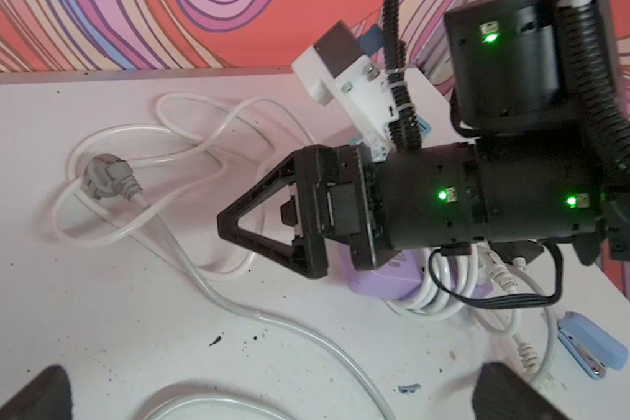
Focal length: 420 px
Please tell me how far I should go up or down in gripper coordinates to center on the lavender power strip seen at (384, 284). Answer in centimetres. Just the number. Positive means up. -16.0
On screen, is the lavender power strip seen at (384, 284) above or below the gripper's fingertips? above
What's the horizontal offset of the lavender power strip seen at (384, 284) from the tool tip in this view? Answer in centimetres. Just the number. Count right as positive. 9.4
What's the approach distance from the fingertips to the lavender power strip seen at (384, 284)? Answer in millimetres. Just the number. 203
